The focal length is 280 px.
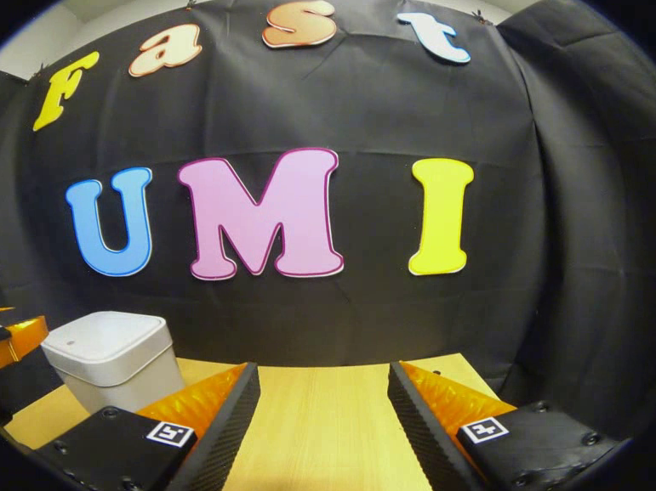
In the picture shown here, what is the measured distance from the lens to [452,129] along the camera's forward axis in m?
0.59

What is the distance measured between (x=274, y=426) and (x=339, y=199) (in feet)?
1.89

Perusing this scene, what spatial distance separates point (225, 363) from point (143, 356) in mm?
406

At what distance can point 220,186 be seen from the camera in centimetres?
55.7

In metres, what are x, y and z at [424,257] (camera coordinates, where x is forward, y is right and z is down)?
(0.642, 0.239, 0.034)

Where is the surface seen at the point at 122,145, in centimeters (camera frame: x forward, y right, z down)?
(51.2, -52.6, -30.0)

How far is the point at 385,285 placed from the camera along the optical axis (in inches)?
25.56

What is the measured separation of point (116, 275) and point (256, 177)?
492mm

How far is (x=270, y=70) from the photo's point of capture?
534mm

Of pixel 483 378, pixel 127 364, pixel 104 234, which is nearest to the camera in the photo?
pixel 127 364

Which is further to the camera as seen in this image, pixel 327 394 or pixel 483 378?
pixel 483 378

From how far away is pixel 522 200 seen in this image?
645 mm

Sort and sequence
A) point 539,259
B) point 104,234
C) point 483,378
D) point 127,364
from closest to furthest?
point 127,364
point 104,234
point 539,259
point 483,378

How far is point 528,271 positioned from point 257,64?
3.337 ft

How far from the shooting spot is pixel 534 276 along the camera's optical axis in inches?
27.23

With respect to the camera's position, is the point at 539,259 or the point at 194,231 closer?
the point at 194,231

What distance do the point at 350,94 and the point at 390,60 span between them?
0.617 feet

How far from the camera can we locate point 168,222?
1.854 ft

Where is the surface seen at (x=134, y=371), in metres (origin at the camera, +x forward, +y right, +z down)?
(0.291, -0.287, 0.216)

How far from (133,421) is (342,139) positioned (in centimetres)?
62.4

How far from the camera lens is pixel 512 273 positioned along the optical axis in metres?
0.68

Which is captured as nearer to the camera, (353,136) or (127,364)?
(127,364)

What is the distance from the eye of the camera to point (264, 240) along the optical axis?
1.948 feet
